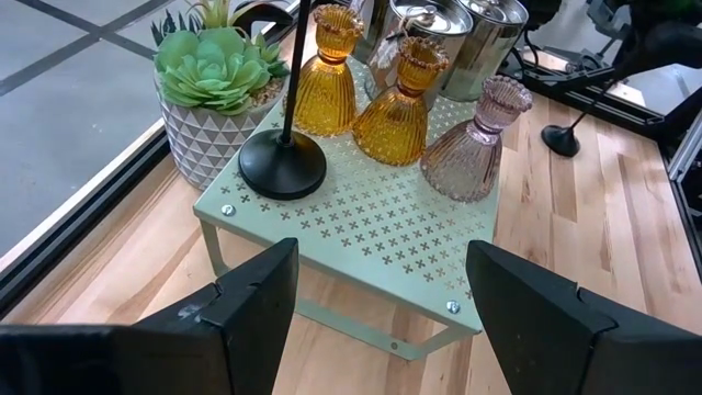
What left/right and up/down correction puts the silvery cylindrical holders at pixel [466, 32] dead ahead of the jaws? 8.5 cm right / 8.7 cm up
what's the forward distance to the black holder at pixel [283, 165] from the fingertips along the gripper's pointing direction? 16.5 cm
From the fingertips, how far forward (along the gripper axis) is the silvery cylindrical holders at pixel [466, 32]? 23.4 cm
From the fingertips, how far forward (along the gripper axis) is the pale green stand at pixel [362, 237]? 14.3 cm
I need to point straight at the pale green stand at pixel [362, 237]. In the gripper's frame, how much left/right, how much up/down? 0.4 cm left / 6.1 cm down
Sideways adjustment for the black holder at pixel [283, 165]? 6.3 cm left
